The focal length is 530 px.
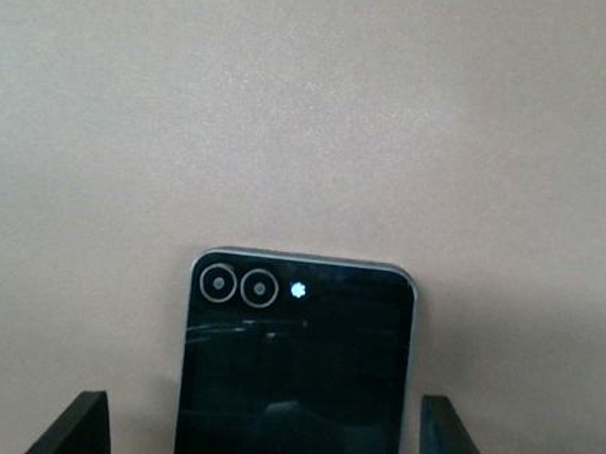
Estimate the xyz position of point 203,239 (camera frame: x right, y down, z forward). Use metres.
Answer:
(-0.035, 0.004, 0.185)

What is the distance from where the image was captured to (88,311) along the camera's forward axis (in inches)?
7.52

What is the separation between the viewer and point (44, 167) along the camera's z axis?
0.19m

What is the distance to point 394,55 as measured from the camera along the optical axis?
176 millimetres

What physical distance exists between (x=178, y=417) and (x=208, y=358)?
2.3 centimetres

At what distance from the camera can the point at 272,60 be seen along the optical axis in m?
0.18

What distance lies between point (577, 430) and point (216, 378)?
11.8 cm

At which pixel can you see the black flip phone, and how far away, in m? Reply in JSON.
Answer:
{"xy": [294, 389], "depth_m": 0.171}

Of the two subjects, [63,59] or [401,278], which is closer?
[401,278]

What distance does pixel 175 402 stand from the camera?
0.19 meters

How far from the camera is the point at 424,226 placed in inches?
6.91

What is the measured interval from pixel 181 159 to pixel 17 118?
0.215 ft

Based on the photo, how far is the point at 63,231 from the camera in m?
0.19

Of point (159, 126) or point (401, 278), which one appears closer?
point (401, 278)

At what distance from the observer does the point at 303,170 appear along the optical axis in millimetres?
180

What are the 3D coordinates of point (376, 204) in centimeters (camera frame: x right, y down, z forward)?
(2.5, -0.8, 17.7)
